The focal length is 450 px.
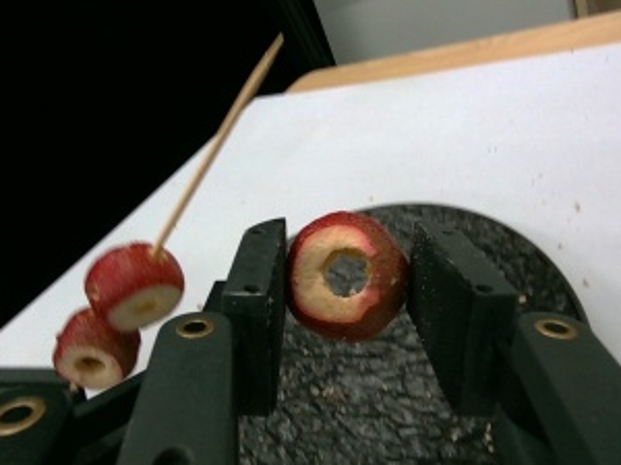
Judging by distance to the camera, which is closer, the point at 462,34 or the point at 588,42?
the point at 588,42

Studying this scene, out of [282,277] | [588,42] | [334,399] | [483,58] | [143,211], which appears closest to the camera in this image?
[282,277]

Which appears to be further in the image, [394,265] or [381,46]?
[381,46]

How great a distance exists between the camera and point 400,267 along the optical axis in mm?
105

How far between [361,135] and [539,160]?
0.171 m

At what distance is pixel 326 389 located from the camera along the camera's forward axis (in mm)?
207

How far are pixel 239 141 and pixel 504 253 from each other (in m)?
0.419

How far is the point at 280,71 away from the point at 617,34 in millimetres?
1374

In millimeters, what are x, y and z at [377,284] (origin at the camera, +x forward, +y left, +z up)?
(101, -15, -12)

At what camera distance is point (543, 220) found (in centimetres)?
22.8

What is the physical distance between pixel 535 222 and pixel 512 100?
0.132 m

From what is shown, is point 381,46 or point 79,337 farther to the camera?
point 381,46

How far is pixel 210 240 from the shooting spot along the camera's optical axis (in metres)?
0.396

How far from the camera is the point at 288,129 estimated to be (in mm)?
504

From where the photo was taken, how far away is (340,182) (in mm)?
357

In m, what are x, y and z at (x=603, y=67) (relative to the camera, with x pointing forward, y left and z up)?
(0.297, -0.195, 0.110)

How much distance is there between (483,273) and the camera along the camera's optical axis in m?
0.079

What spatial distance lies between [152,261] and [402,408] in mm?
113

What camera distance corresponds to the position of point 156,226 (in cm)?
48.1

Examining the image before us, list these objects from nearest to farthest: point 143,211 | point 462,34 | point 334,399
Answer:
point 334,399, point 143,211, point 462,34

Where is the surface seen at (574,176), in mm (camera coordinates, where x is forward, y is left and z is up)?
(239, -141, 30)

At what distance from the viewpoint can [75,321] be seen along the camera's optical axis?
162mm

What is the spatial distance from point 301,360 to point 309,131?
0.974ft
